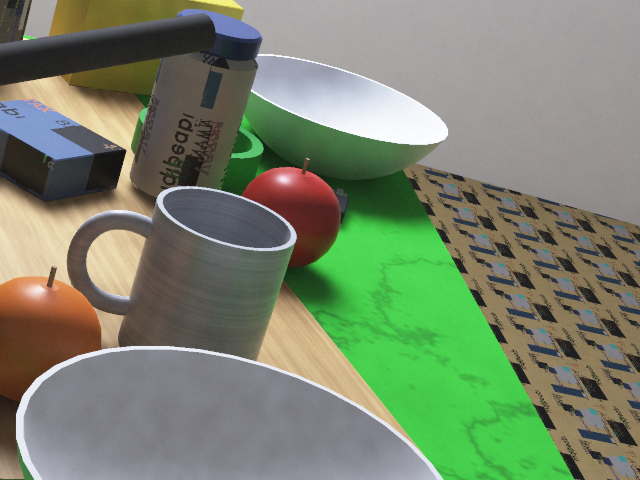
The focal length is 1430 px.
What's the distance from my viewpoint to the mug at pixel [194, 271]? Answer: 70.4 cm, roughly.
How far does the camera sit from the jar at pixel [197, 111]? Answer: Close to 91.2 cm.
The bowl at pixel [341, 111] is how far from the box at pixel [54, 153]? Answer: My estimate is 36.6 cm.
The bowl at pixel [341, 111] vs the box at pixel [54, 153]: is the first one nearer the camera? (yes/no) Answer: No
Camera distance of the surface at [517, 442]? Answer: It's about 78.5 cm away.
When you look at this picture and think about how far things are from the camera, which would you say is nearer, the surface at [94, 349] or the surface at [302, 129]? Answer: the surface at [94, 349]
